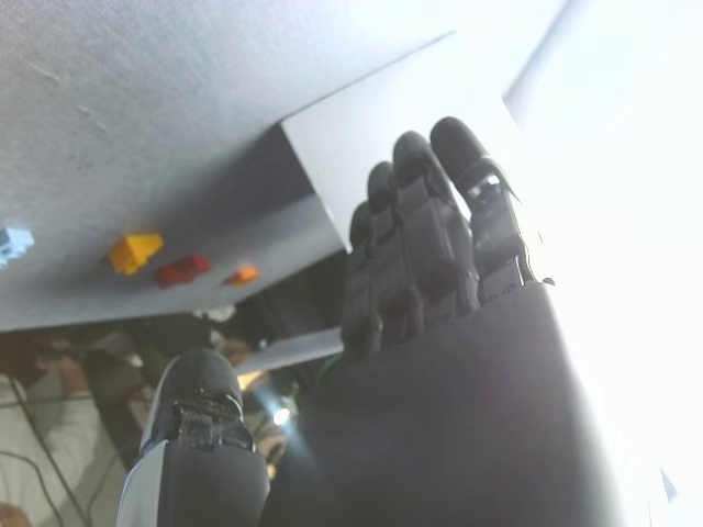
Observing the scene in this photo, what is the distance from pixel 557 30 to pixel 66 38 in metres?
0.364

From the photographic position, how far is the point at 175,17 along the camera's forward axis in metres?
0.143

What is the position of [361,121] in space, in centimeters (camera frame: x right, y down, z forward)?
(-1.0, -10.8, 24.5)

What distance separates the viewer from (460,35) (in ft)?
0.815

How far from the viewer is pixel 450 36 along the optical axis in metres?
0.247

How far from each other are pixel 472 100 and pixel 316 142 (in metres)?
0.109

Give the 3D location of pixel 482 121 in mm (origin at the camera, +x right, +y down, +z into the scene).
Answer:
(72, -107, 244)

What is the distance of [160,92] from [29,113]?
0.054 metres

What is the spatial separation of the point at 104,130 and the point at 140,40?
5.8 cm

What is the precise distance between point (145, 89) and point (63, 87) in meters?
0.033

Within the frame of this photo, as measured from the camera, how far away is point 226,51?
0.172 metres

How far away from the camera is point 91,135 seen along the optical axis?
0.589 ft

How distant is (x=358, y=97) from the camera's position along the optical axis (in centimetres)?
24.6

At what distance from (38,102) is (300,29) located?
12.1 cm

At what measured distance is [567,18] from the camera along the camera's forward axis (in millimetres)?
307

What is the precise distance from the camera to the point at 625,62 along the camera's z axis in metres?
0.298

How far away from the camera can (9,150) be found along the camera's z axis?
0.162 meters

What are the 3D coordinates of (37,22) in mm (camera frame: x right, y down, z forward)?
(-116, -89, 119)
